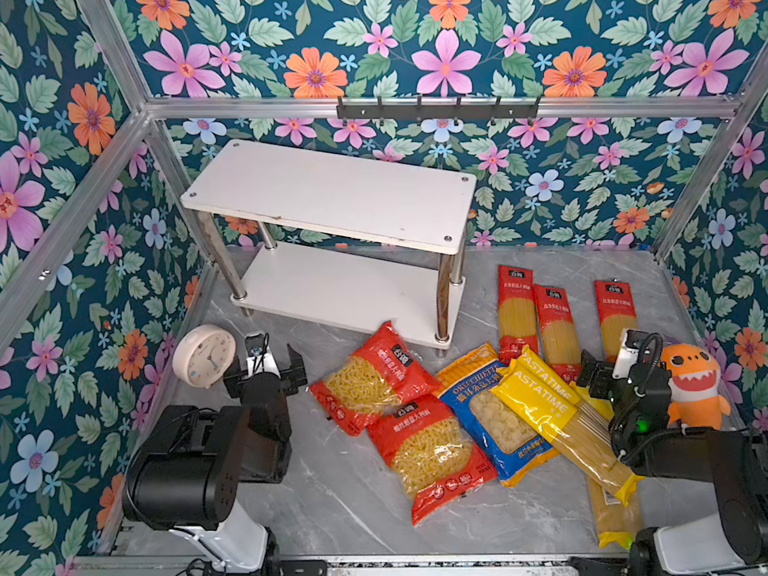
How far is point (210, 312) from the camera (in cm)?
111.8
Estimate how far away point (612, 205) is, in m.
1.160
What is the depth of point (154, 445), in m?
0.498
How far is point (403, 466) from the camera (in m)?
0.841
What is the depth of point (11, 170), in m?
0.670
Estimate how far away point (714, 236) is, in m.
1.069
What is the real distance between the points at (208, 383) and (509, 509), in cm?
63.7
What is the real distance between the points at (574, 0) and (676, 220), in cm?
60.9
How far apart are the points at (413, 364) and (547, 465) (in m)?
0.314
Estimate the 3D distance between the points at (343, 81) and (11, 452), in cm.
81.7
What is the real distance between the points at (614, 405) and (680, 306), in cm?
50.9
